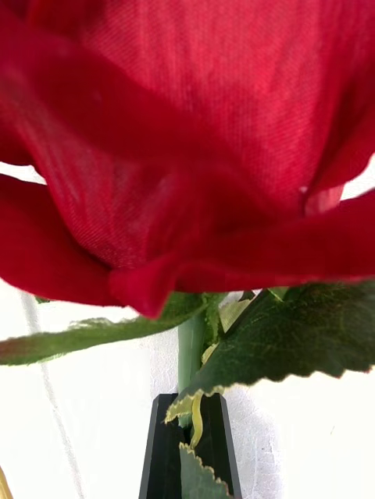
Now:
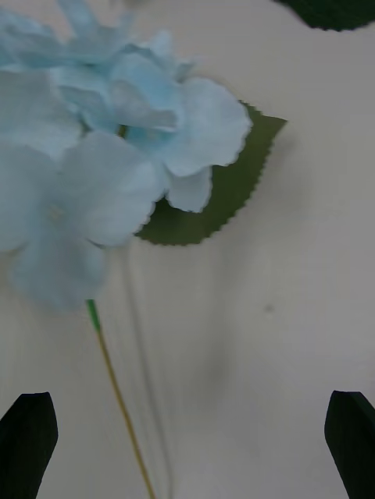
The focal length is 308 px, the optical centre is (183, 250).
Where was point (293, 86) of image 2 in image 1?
out of view
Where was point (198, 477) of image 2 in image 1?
out of view
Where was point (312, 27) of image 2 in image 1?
out of view
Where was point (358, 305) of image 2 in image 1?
out of view
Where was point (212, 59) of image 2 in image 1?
out of view
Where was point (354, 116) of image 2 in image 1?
out of view
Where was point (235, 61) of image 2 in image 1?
out of view
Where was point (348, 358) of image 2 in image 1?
out of view
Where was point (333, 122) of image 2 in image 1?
out of view
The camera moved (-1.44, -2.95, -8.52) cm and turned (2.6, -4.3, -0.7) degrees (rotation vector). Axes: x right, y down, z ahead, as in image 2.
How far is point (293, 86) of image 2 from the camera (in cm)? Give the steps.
Same point in image 1: out of view, so can't triangulate
Depth by eye ~ 17.6 cm
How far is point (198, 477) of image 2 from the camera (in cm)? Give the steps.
Same point in image 1: out of view, so can't triangulate
Depth by eye ~ 19.2 cm
